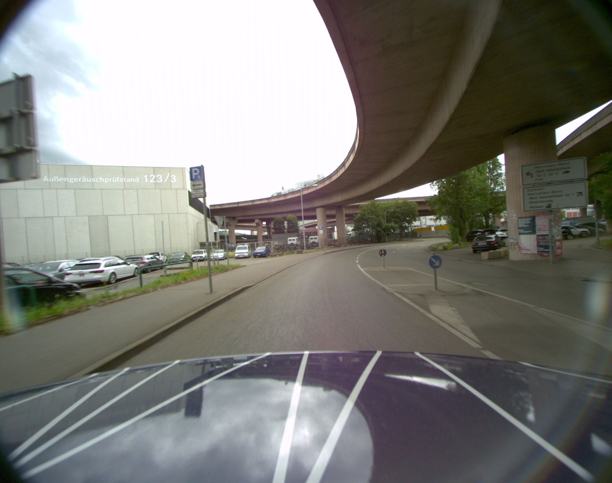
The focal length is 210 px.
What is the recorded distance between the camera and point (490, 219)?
1908 inches

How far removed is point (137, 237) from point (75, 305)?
3888 centimetres

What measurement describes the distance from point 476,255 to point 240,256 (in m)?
26.3

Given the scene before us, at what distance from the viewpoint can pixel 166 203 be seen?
37736 millimetres

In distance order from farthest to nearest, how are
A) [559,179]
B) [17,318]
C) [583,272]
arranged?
1. [559,179]
2. [583,272]
3. [17,318]

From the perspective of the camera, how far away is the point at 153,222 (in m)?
37.3

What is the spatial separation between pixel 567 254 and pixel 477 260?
5139mm

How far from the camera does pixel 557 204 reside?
9.97 m

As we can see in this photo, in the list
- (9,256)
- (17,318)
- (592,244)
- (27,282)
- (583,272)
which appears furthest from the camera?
(9,256)

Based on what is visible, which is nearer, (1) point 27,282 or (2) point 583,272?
(1) point 27,282

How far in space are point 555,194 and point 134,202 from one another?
49636 mm

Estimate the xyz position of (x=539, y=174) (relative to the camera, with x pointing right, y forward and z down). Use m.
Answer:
(10.87, 10.06, -3.25)

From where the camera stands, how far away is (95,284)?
11.4 meters

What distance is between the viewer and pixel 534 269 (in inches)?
392

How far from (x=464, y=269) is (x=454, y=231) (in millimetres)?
19806

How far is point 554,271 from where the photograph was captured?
9.14 m

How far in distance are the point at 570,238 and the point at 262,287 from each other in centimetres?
3608

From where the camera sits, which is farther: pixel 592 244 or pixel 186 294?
pixel 592 244

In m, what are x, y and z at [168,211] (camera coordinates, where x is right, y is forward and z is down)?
(-24.39, 37.84, -5.73)

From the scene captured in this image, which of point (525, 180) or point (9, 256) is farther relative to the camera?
point (9, 256)

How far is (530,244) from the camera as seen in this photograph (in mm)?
11332

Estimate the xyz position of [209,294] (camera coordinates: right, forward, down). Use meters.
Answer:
(-2.79, 6.11, 1.45)

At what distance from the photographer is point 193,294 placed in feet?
22.4
